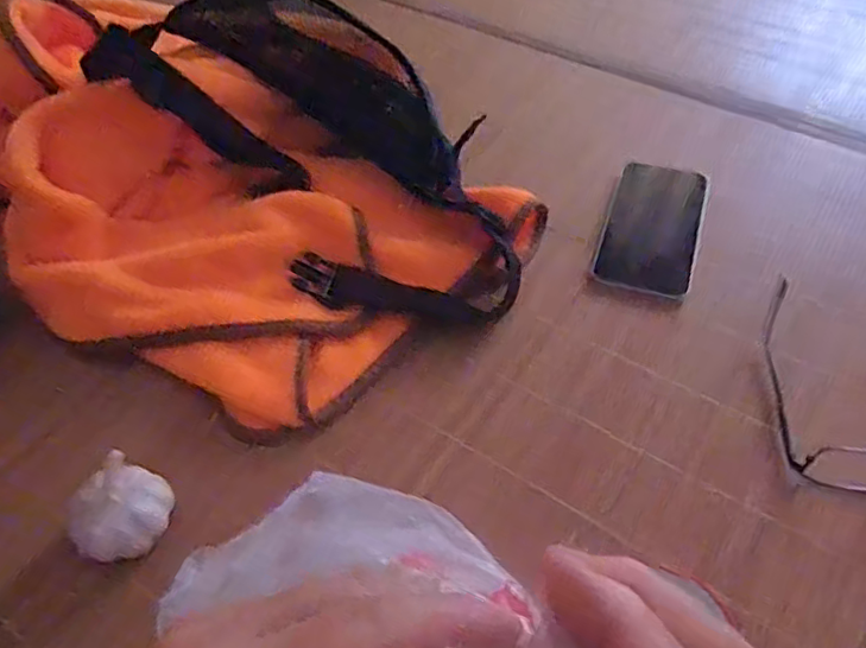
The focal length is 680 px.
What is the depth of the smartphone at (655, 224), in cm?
54.7
